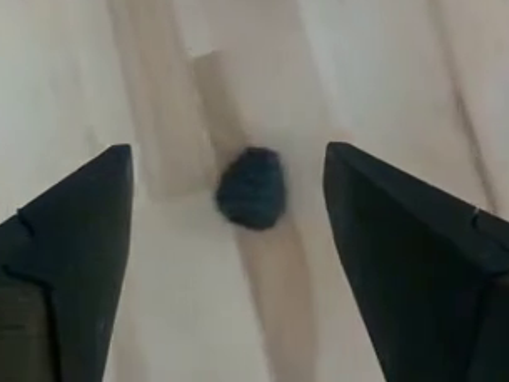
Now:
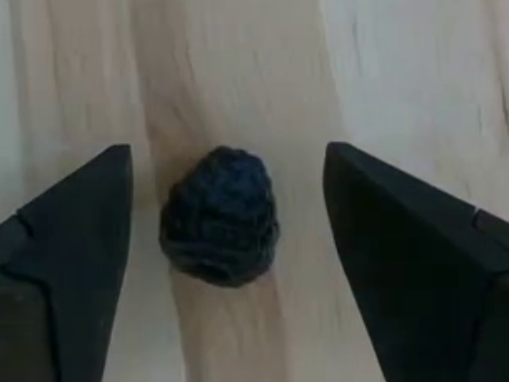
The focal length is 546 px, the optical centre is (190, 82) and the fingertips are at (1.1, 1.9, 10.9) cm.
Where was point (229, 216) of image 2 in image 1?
[259, 189]
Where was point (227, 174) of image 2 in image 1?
[256, 164]
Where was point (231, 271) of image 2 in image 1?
[264, 222]
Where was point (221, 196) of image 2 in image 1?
[253, 178]
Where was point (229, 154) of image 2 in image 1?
[255, 151]
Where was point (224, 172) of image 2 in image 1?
[253, 163]
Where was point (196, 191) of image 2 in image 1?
[236, 176]
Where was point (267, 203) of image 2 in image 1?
[284, 179]
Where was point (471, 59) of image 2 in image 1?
[428, 66]
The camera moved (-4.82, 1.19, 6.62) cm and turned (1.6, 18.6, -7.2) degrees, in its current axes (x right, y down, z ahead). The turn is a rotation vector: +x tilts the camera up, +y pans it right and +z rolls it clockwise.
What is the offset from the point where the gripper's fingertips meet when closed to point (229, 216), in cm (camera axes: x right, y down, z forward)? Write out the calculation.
In image 1: (259, 189)
Lens distortion: small
Without the rotation = (259, 189) rotated by (-1.6, -18.6, 7.2) degrees = (65, 204)
Parallax in x = 65 - 229 = -164 px
Pixels from centre = 65 - 190 = -125 px
Depth = (focal length · move right - pixels from centre · move ahead) / parallax = (546 · (-4.82) - (-125) · 6.62) / (-164) = (-2631.72 - (-827.5)) / (-164) = -1804.22 / (-164) = 11.0 cm
Right of the camera = (x - centre x) · depth / focal length = (229 - 190) · 11.0 / 546 = 0.8 cm
Down from the camera = (y - centre y) · depth / focal length = (216 - 82) · 11.0 / 546 = 2.7 cm
Offset = (right, down, depth) - fingertips = (0.8, 2.7, 11.0) - (1.1, 1.9, 10.9) = (-0.3, 0.8, 0.1) cm
Between the fingers? yes
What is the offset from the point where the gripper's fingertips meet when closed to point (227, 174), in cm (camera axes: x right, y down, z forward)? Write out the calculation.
In image 1: (256, 164)
Lens distortion: small
Without the rotation = (256, 164) rotated by (-1.6, -18.6, 7.2) degrees = (65, 178)
Parallax in x = 65 - 227 = -162 px
Pixels from centre = 65 - 190 = -125 px
Depth = (focal length · move right - pixels from centre · move ahead) / parallax = (546 · (-4.82) - (-125) · 6.62) / (-162) = (-2631.72 - (-827.5)) / (-162) = -1804.22 / (-162) = 11.1 cm
Right of the camera = (x - centre x) · depth / focal length = (227 - 190) · 11.1 / 546 = 0.8 cm
Down from the camera = (y - centre y) · depth / focal length = (174 - 82) · 11.1 / 546 = 1.9 cm
Offset = (right, down, depth) - fingertips = (0.8, 1.9, 11.1) - (1.1, 1.9, 10.9) = (-0.3, 0.0, 0.2) cm
Between the fingers? yes
